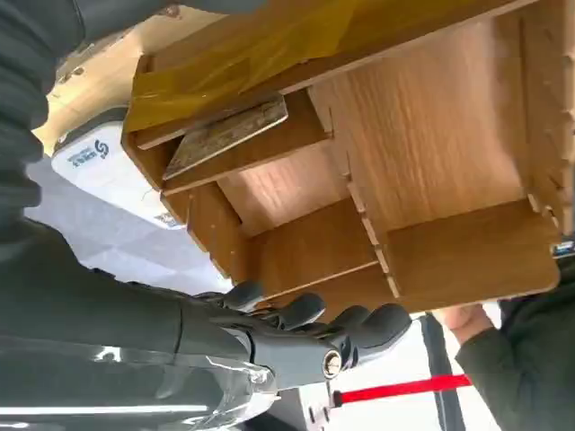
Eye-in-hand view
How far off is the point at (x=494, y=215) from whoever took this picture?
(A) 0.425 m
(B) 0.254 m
(B)
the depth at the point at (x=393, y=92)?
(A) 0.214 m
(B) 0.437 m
(A)
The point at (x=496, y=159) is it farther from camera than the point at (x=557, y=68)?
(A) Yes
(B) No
(A)
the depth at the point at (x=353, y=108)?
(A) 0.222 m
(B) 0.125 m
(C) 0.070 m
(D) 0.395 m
(A)
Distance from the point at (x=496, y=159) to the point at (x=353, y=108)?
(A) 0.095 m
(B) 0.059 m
(A)
